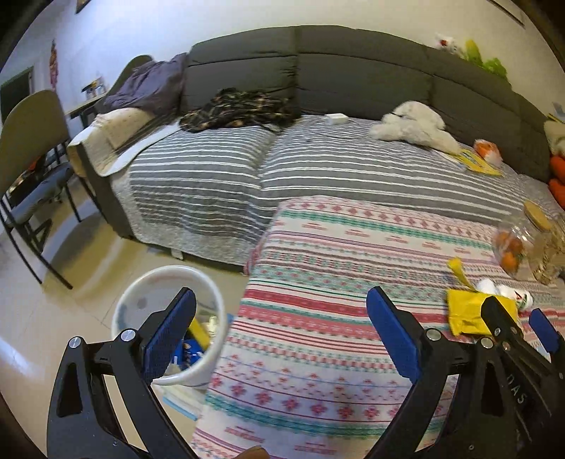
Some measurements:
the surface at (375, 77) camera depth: 64.1 centimeters
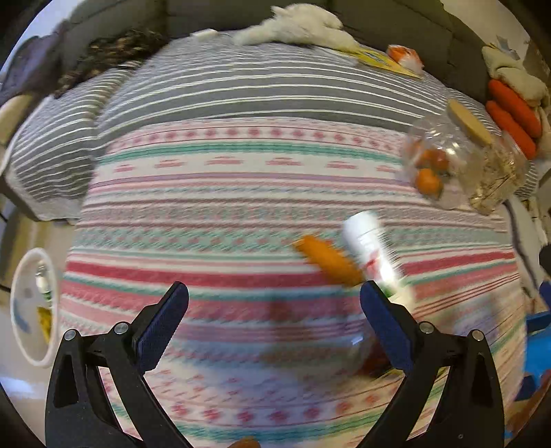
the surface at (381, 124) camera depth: 29.5 centimeters
